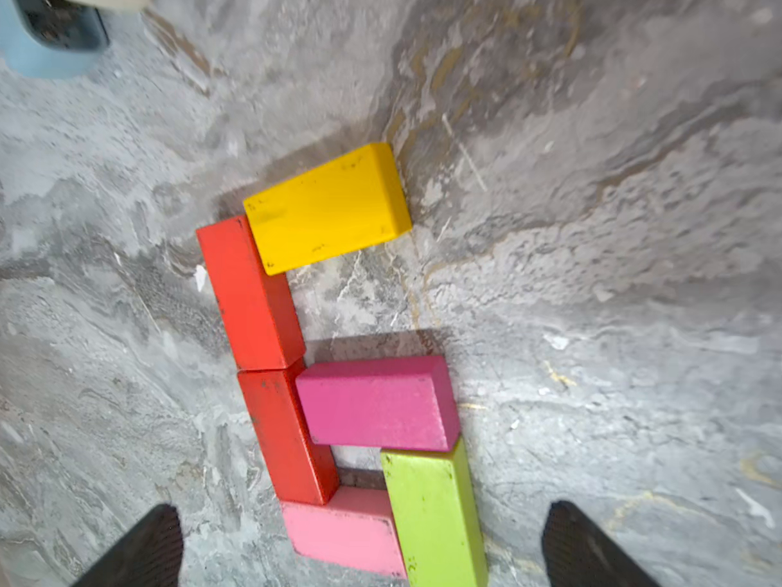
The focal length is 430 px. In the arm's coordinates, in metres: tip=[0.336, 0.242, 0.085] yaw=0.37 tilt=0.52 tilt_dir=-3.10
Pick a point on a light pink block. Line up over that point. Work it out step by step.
Light pink block: at (346, 532)
Spot straight below the gripper: (467, 377)
Gap right in the image ≈ -0.044 m
Gap up in the image ≈ -0.074 m
Image right, in the arm's axes = (cos(yaw), sin(yaw)) = (cos(0.37), sin(0.37)) = (0.932, 0.362)
Image up, in the arm's axes = (-sin(yaw), cos(yaw)) = (-0.362, 0.932)
Move = gap right · image right + gap up · image up = -0.044 · (0.932, 0.362) + (-0.074) · (-0.362, 0.932) = (-0.014, -0.085) m
Target = tip + move = (0.336, 0.242) + (-0.014, -0.085) = (0.322, 0.157) m
Distance to move = √((-0.014)² + (-0.085)²) = 0.086 m
Lined up already (within 0.02 m)? 0.086 ≥ 0.02, so no
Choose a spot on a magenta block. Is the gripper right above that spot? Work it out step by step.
Magenta block: at (380, 403)
Spot straight below the gripper: (467, 377)
Gap right in the image ≈ -0.027 m
Gap up in the image ≈ -0.010 m
Image right, in the arm's axes = (cos(yaw), sin(yaw)) = (cos(0.37), sin(0.37)) = (0.932, 0.362)
Image up, in the arm's axes = (-sin(yaw), cos(yaw)) = (-0.362, 0.932)
Move = gap right · image right + gap up · image up = -0.027 · (0.932, 0.362) + (-0.010) · (-0.362, 0.932) = (-0.022, -0.019) m
Target = tip + move = (0.336, 0.242) + (-0.022, -0.019) = (0.314, 0.223) m
Distance to move = √((-0.022)² + (-0.019)²) = 0.029 m
Lined up (within 0.02 m)? 0.029 ≥ 0.02, so no
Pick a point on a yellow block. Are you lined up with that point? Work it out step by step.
Yellow block: at (337, 210)
Spot straight below the gripper: (467, 377)
Gap right in the image ≈ -0.045 m
Gap up in the image ≈ 0.056 m
Image right, in the arm's axes = (cos(yaw), sin(yaw)) = (cos(0.37), sin(0.37)) = (0.932, 0.362)
Image up, in the arm's axes = (-sin(yaw), cos(yaw)) = (-0.362, 0.932)
Move = gap right · image right + gap up · image up = -0.045 · (0.932, 0.362) + 0.056 · (-0.362, 0.932) = (-0.062, 0.036) m
Target = tip + move = (0.336, 0.242) + (-0.062, 0.036) = (0.274, 0.278) m
Distance to move = √((-0.062)² + 0.036²) = 0.072 m
Lined up (within 0.02 m)? 0.072 ≥ 0.02, so no
